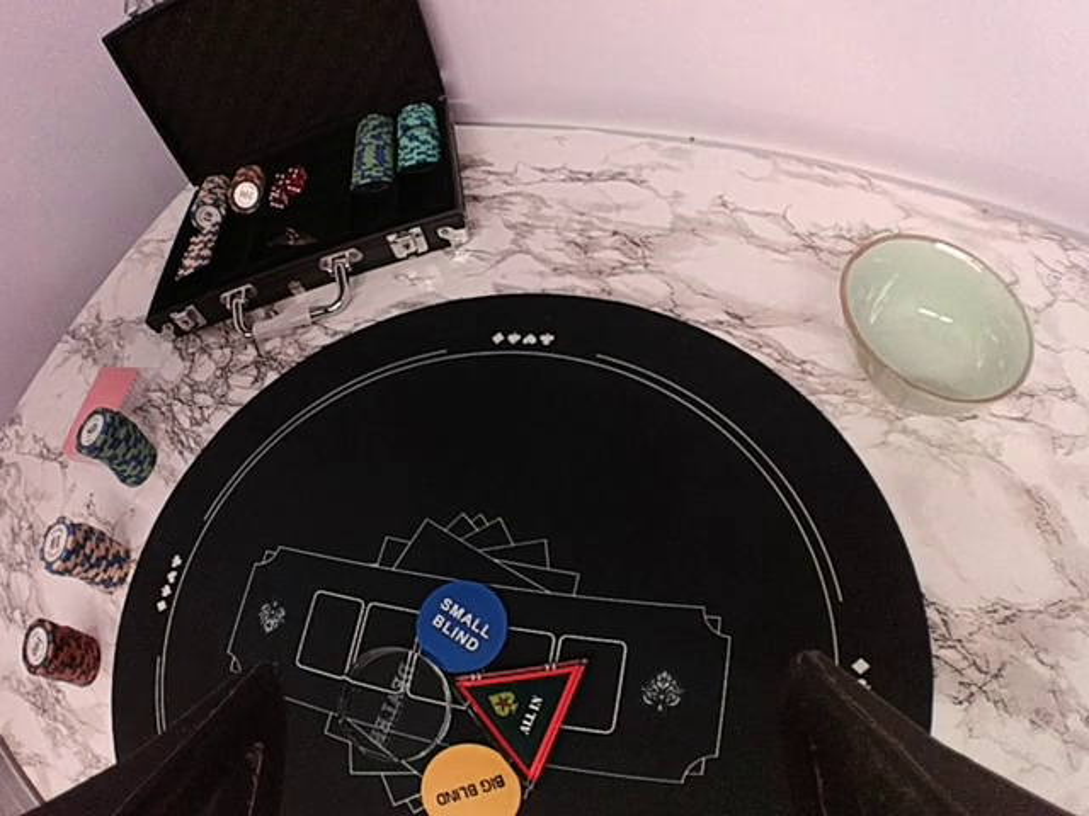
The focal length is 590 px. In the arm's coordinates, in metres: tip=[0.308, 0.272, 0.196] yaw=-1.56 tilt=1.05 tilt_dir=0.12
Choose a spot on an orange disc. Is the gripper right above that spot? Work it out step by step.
Orange disc: pixel (470, 781)
Where the gripper would land: (606, 731)
Error right in the picture ≈ -0.065 m
Error up in the picture ≈ -0.024 m
Picture right, in the arm's axes = (cos(yaw), sin(yaw)) = (cos(-1.56), sin(-1.56)) = (0.011, -1.000)
Picture up, in the arm's axes = (-sin(yaw), cos(yaw)) = (1.000, 0.011)
Move = error right × picture right + error up × picture up = -0.065 × (0.011, -1.000) + (-0.024) × (1.000, 0.011) = (-0.025, 0.065) m
Goal = tip + move = (0.308, 0.272) + (-0.025, 0.065) = (0.283, 0.337) m
Length of the move = √((-0.025)² + 0.065²) = 0.070 m
Lined up (within 0.02 m)? 0.070 ≥ 0.02, so no
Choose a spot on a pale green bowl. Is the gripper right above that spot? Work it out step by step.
Pale green bowl: pixel (940, 330)
Where the gripper would land: (606, 731)
Error right in the picture ≈ 0.218 m
Error up in the picture ≈ 0.186 m
Picture right, in the arm's axes = (cos(yaw), sin(yaw)) = (cos(-1.56), sin(-1.56)) = (0.011, -1.000)
Picture up, in the arm's axes = (-sin(yaw), cos(yaw)) = (1.000, 0.011)
Move = error right × picture right + error up × picture up = 0.218 × (0.011, -1.000) + 0.186 × (1.000, 0.011) = (0.188, -0.216) m
Goal = tip + move = (0.308, 0.272) + (0.188, -0.216) = (0.496, 0.056) m
Length of the move = √(0.188² + (-0.216)²) = 0.286 m
Lined up (within 0.02 m)? 0.286 ≥ 0.02, so no
